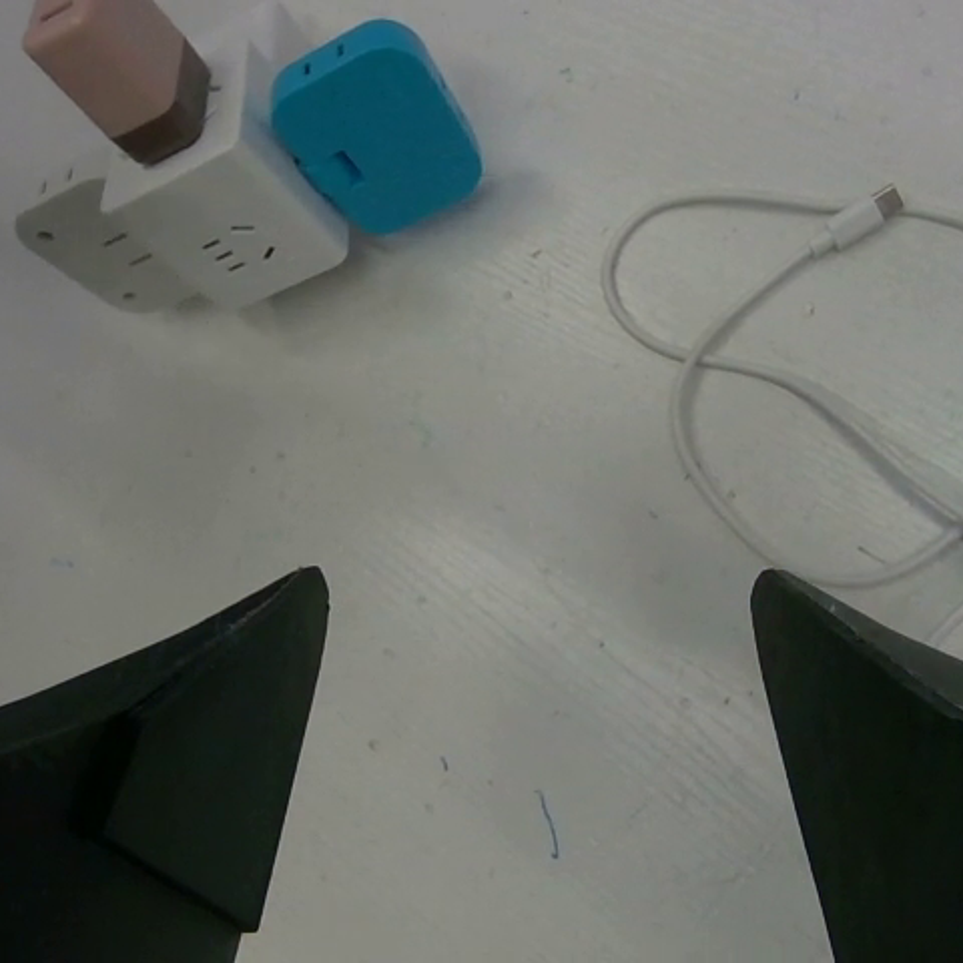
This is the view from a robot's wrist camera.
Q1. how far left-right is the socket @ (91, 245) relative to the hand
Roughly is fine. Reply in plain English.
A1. Compared with the fingertips, the socket @ (91, 245) sits off to the side by 0.17 m left.

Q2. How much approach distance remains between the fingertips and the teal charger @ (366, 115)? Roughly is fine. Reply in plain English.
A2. The approach depth from the fingertips to the teal charger @ (366, 115) is about 0.17 m.

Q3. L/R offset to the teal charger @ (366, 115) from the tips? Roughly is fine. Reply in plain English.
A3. The horizontal offset in the image from the tool tip to the teal charger @ (366, 115) is 0.06 m left.

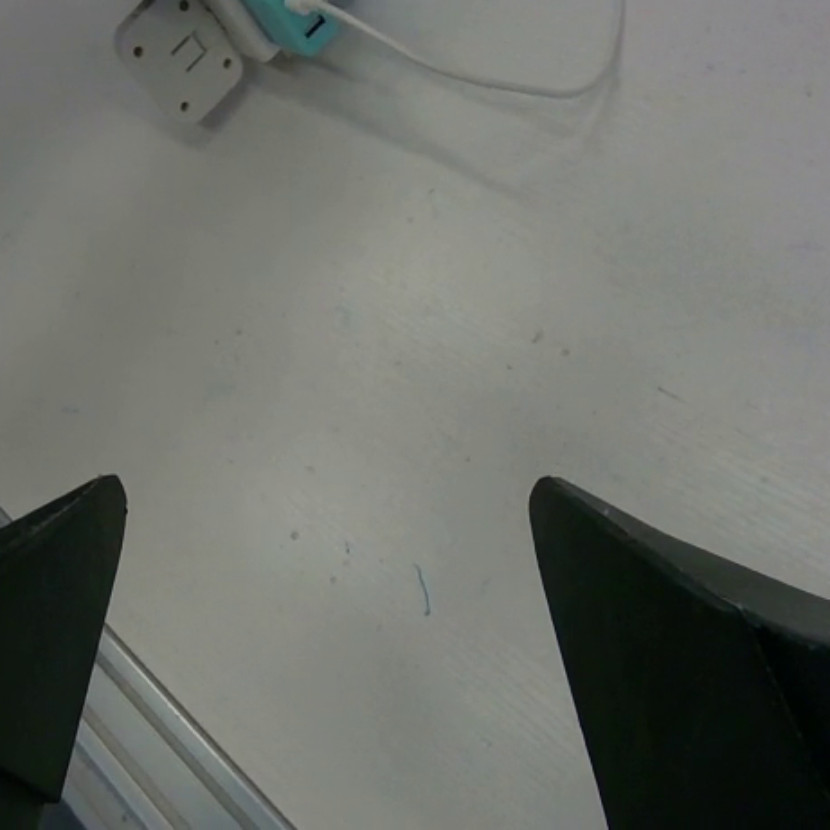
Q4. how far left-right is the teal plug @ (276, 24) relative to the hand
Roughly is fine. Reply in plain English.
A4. Compared with the fingertips, the teal plug @ (276, 24) sits off to the side by 0.03 m left.

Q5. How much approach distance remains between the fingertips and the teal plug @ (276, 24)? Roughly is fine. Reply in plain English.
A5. The approach depth from the fingertips to the teal plug @ (276, 24) is about 0.30 m.

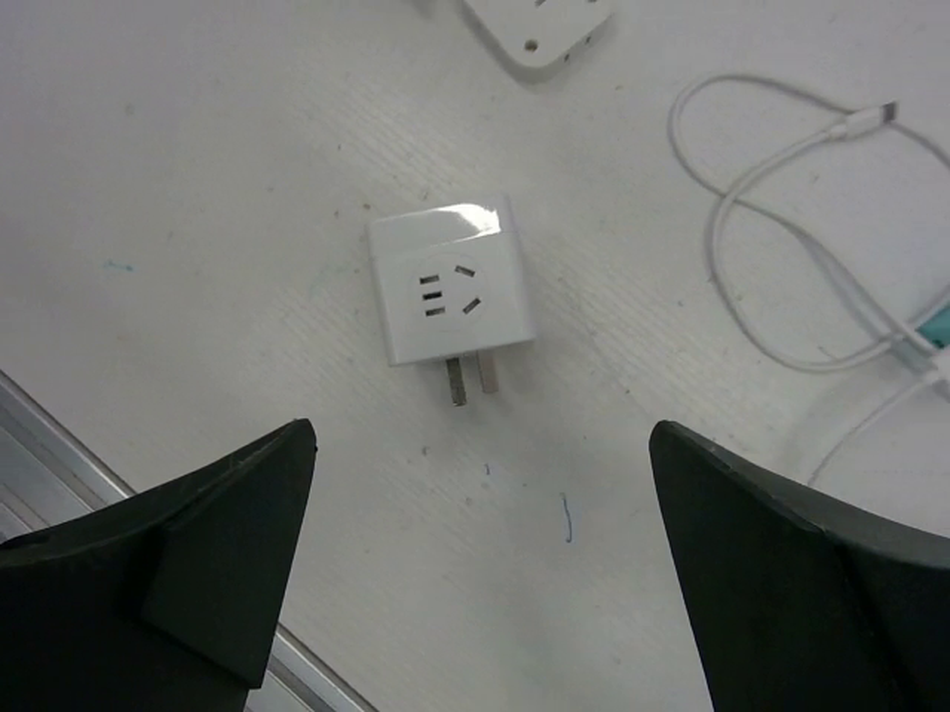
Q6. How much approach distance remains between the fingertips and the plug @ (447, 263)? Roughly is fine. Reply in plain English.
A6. The approach depth from the fingertips to the plug @ (447, 263) is about 0.09 m.

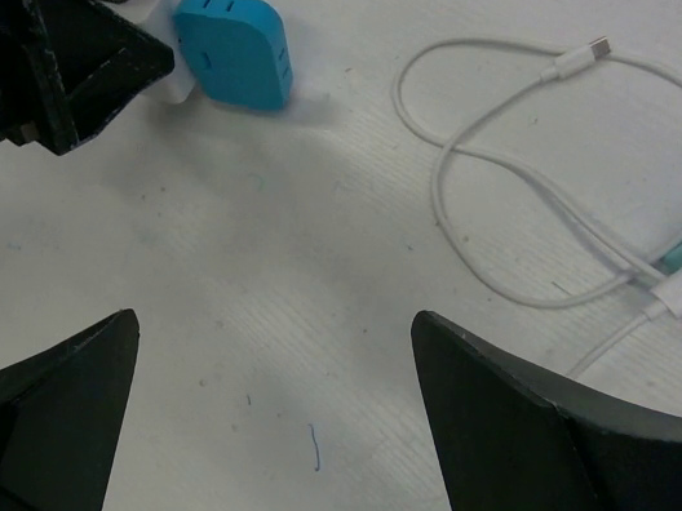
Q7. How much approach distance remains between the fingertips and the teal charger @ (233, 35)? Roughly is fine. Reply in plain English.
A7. The approach depth from the fingertips to the teal charger @ (233, 35) is about 0.16 m.

